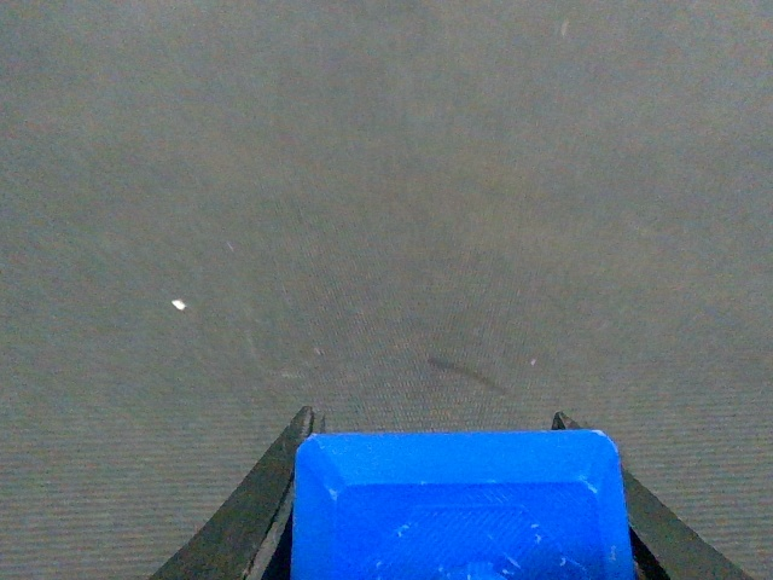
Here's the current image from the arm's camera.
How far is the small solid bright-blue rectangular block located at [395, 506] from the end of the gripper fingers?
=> 0.041 metres.
